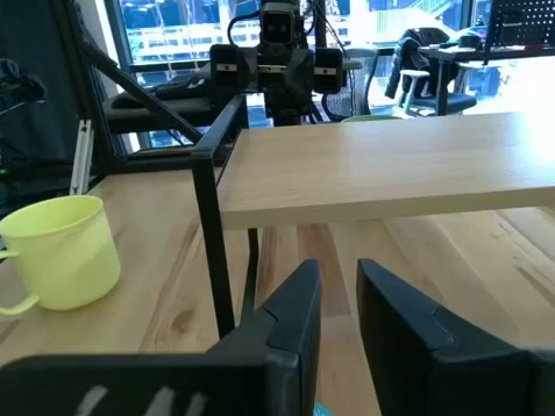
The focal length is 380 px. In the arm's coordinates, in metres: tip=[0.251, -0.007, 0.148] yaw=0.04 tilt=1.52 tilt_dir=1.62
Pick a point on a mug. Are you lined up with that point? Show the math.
Mug: pixel (55, 252)
Spot straight below the gripper: below the image
Gap right in the image ~ -0.237 m
Gap up in the image ~ 0.194 m
Image right, in the arm's axes = (cos(yaw), sin(yaw)) = (cos(0.04), sin(0.04)) = (0.999, 0.040)
Image up, in the arm's axes = (-sin(yaw), cos(yaw)) = (-0.040, 0.999)
Move = gap right * image right + gap up * image up = -0.237 * (0.999, 0.040) + 0.194 * (-0.040, 0.999) = (-0.245, 0.184) m
New position = tip + move = (0.251, -0.007) + (-0.245, 0.184) = (0.006, 0.177) m
Length of the move = sqrt((-0.245)**2 + 0.184**2) = 0.306 m
Lined up (within 0.02 m)? 0.306 >= 0.02, so no
